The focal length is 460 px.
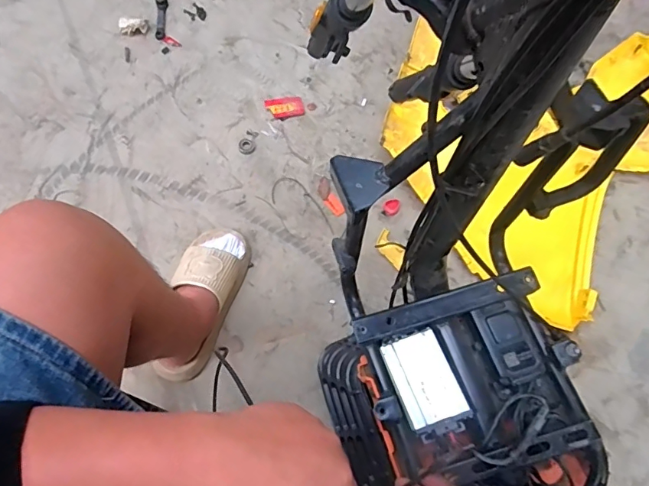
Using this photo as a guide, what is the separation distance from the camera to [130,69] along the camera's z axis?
1.037 metres

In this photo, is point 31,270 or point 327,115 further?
point 327,115

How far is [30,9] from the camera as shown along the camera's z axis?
43.46 inches

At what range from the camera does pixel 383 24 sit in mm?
1151

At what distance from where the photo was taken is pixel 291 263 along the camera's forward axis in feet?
2.916

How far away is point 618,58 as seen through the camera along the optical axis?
1081 millimetres

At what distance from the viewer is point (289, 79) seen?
1.061m

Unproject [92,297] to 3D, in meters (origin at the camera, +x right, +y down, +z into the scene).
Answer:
(-0.185, 0.043, 0.350)

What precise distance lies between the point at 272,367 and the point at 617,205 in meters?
0.780

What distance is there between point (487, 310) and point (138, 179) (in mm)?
716

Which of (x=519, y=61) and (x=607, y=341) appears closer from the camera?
(x=519, y=61)

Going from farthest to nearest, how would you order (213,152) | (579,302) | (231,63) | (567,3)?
1. (231,63)
2. (213,152)
3. (579,302)
4. (567,3)

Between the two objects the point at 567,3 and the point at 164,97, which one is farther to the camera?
the point at 164,97

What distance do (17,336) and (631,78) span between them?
1277mm

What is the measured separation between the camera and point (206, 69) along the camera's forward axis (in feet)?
3.455

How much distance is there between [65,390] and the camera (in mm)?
318

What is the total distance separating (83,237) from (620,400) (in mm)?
909

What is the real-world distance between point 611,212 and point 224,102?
0.853 meters

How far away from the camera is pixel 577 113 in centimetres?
39.5

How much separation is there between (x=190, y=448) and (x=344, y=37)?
0.464 metres

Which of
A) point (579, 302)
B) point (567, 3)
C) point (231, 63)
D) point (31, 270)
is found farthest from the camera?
point (231, 63)

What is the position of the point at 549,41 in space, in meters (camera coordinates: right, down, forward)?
(0.127, -0.115, 0.272)

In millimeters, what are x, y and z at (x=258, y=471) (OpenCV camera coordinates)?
(-42, 143, 284)
